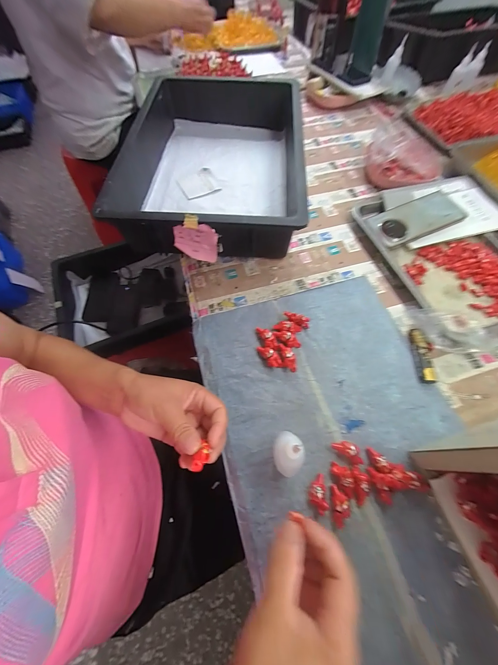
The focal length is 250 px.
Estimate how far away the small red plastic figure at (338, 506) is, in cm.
27.3
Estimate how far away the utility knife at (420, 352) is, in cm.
35.6
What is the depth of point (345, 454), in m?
0.29
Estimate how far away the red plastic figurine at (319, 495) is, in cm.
28.0
